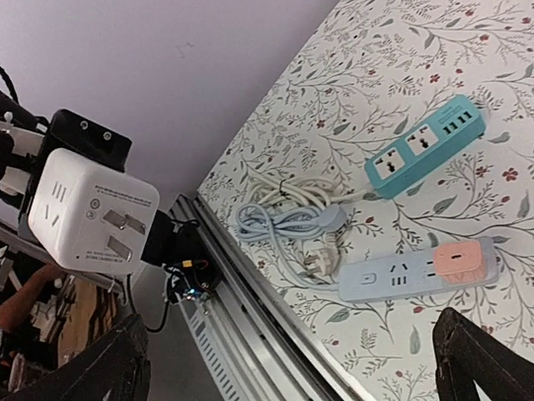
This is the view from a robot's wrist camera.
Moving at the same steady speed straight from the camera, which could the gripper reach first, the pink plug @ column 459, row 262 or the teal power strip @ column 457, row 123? the pink plug
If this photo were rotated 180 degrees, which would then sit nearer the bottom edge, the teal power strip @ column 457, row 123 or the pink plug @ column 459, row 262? the teal power strip
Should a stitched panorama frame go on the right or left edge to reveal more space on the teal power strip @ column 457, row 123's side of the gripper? right
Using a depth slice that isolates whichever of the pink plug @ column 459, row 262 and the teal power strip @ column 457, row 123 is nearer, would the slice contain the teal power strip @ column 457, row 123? no
